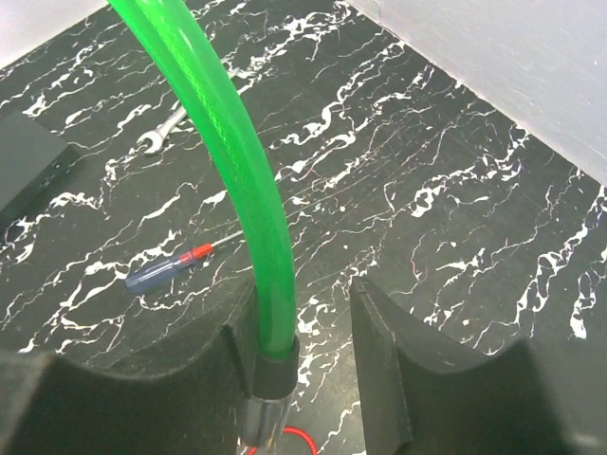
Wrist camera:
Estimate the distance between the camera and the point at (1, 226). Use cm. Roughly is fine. 49 centimetres.
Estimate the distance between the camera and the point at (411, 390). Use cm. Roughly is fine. 7 centimetres.
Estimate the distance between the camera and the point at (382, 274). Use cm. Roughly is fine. 47 centimetres.
